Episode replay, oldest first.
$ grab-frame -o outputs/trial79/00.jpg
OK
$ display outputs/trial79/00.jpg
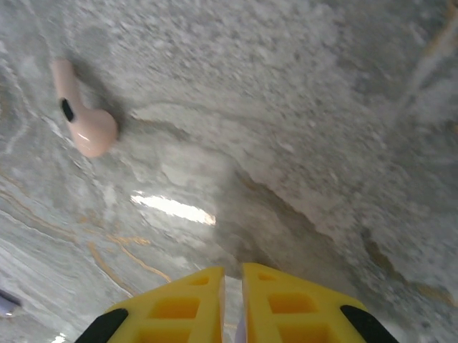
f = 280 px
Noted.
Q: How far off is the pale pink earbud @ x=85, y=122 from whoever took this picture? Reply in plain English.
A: Measured from the camera, the pale pink earbud @ x=85, y=122 is 0.083 meters away.
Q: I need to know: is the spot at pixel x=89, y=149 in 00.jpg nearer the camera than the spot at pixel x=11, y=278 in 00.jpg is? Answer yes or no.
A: yes
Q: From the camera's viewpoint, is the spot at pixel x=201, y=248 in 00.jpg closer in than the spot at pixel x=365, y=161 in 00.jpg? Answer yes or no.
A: no
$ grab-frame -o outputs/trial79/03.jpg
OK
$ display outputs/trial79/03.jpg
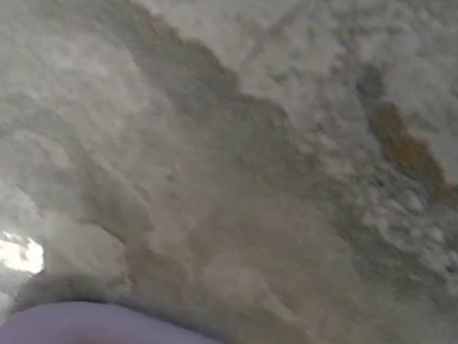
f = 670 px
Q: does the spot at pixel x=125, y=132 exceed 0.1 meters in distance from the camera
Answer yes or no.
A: no
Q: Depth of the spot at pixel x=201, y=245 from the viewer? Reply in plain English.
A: From the lens, the spot at pixel x=201, y=245 is about 0.083 meters away.
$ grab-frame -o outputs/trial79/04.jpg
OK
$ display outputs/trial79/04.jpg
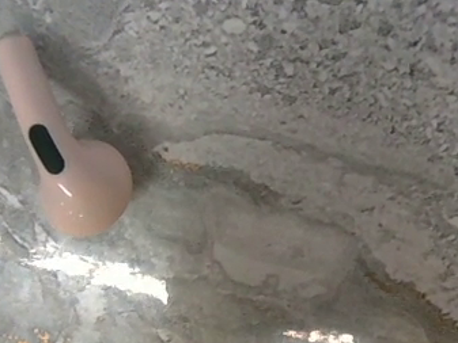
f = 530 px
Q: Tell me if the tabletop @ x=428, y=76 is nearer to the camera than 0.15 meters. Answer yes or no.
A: yes
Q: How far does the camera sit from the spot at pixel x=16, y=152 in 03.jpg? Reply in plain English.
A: The distance between the lens and the spot at pixel x=16, y=152 in 03.jpg is 0.080 meters.
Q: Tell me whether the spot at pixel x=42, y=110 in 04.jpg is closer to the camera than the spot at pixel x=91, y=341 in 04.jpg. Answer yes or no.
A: yes
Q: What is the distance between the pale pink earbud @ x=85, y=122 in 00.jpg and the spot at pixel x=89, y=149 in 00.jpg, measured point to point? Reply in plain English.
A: From the pale pink earbud @ x=85, y=122 in 00.jpg to the spot at pixel x=89, y=149 in 00.jpg it is 0.009 meters.
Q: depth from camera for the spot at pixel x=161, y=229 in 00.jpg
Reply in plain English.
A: The estimated depth of the spot at pixel x=161, y=229 in 00.jpg from the camera is 0.102 meters.
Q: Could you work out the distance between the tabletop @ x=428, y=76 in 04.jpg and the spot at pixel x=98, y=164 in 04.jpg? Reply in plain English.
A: The tabletop @ x=428, y=76 in 04.jpg and the spot at pixel x=98, y=164 in 04.jpg are 0.053 meters apart.
